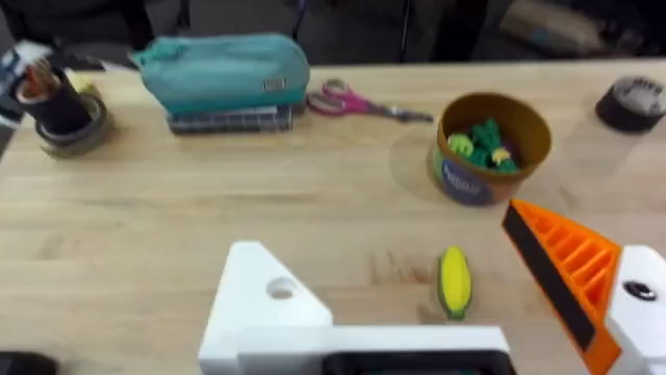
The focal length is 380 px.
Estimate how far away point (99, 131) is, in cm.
60.6
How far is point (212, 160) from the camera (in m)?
0.592
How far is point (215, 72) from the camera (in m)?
0.561
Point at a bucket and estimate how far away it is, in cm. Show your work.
Location: (480, 186)
Edges: (443, 190), (523, 103)
Size in pixels = sqrt((523 - 443)**2 + (190 - 103)**2) = 118 px
Real size ~ 15.9 cm
Distance from the camera = focal length * real size / size in pixels = 380 * 15.9 / 118 = 51.2 cm
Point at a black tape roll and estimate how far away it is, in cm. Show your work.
Location: (630, 108)
Edges: (613, 86), (655, 122)
Size in pixels = sqrt((655 - 613)**2 + (122 - 86)**2) = 55 px
Real size ~ 8.4 cm
Distance from the camera = focal length * real size / size in pixels = 380 * 8.4 / 55 = 58.0 cm
